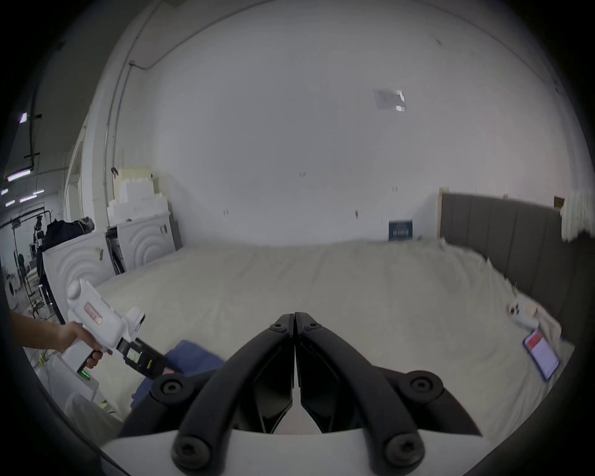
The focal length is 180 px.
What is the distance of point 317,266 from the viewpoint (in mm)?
788

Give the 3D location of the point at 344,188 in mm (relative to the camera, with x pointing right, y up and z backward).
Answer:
(309, 328, -1104)

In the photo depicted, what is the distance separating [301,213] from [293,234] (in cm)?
16.0

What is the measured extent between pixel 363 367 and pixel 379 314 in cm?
45.5

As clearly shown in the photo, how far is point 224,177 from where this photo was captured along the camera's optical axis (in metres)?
1.26

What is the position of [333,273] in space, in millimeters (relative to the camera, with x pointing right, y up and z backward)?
(148, -144, -707)

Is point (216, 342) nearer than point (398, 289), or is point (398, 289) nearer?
point (216, 342)

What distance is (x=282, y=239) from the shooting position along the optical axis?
128.0 cm

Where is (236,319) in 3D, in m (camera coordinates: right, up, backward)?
(-0.183, -0.241, -0.469)

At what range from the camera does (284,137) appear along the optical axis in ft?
3.57

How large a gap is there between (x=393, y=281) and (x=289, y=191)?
0.88 m

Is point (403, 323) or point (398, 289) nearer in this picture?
point (403, 323)

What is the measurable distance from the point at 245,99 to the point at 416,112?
1.27 metres

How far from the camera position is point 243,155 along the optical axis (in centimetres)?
118.0

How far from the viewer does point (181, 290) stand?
2.069 feet

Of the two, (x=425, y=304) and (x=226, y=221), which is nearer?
(x=425, y=304)

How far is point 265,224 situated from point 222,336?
37.63 inches

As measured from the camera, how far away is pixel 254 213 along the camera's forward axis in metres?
1.28

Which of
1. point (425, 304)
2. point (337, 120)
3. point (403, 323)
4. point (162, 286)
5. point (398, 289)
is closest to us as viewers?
point (403, 323)

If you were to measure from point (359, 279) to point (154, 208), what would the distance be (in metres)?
1.67

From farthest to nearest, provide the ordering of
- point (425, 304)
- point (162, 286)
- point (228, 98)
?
point (228, 98)
point (162, 286)
point (425, 304)

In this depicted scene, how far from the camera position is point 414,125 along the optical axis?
87.3cm

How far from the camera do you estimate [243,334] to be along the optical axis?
1.334 ft
